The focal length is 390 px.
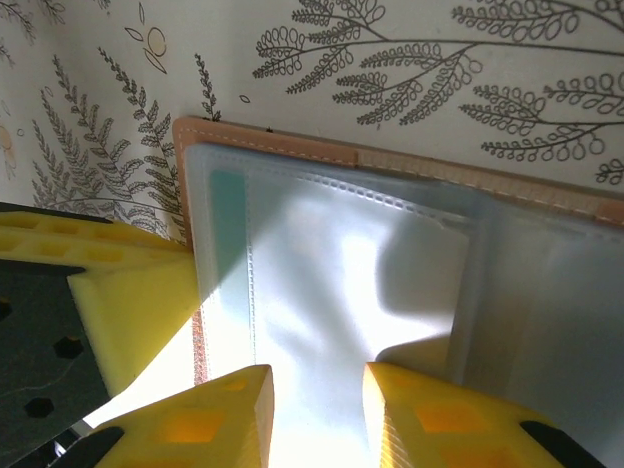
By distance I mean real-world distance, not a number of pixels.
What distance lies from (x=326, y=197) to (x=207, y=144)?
38 millimetres

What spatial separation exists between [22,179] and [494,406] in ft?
0.706

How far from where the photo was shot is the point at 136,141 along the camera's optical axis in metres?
0.127

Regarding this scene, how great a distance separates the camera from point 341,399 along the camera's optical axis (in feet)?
0.378

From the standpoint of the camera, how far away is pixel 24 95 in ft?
0.515

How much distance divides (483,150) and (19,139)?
0.194 meters

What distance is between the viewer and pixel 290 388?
0.125 metres

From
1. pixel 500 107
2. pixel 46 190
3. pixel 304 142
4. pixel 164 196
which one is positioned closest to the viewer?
pixel 500 107

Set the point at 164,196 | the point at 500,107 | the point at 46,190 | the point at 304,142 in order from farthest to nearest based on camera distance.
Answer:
the point at 46,190 > the point at 164,196 > the point at 304,142 > the point at 500,107

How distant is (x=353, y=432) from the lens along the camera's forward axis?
0.385ft

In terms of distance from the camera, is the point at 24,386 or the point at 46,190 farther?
the point at 46,190

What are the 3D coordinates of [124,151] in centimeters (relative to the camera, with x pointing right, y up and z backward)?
(-6.4, 2.8, -13.3)

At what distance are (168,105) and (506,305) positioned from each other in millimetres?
102

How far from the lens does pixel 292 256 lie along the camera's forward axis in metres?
0.102

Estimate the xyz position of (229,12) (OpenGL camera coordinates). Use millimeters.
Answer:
(-19, 52, -90)

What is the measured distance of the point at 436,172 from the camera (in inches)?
2.99

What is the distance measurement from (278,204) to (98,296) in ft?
0.157

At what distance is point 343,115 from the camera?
0.084 m

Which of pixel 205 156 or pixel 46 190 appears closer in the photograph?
pixel 205 156

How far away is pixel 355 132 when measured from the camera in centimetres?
8.4

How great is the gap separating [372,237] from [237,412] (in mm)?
44

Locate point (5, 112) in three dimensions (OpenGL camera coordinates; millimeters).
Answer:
(-135, 54, -172)

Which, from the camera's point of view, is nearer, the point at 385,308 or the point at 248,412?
the point at 248,412
